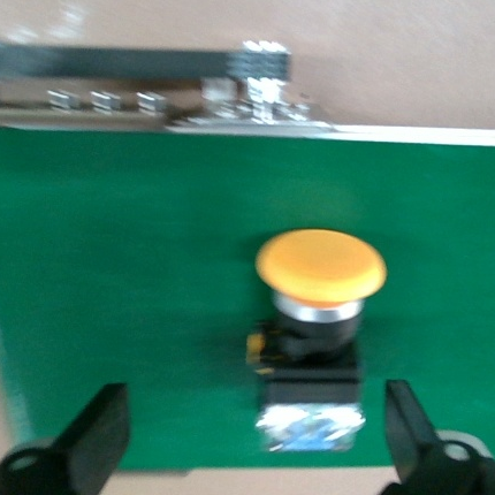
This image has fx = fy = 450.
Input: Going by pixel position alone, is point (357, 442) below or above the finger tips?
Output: below
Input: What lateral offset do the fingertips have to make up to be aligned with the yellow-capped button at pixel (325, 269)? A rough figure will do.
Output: 1 in to the right
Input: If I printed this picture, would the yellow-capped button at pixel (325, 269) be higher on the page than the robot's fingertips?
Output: yes
